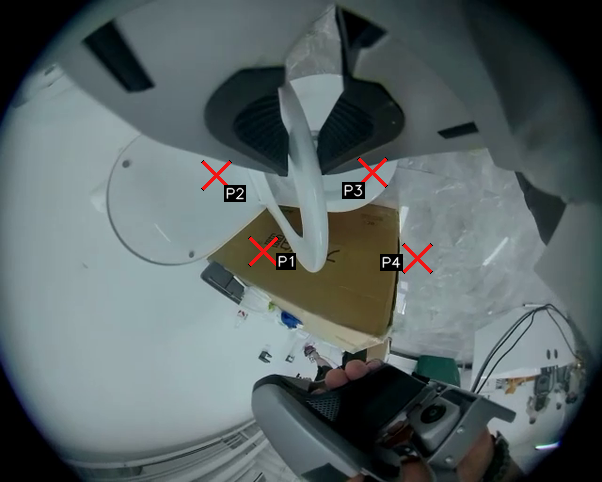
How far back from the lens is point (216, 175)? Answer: 34.1 cm.
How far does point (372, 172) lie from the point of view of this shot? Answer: 30.3 cm.
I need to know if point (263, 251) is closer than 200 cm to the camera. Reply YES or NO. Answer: YES.
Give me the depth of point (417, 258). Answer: 81.7 cm.
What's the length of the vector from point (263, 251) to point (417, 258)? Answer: 98.7 cm.
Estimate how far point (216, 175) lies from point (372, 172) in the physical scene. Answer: 40.8 cm.
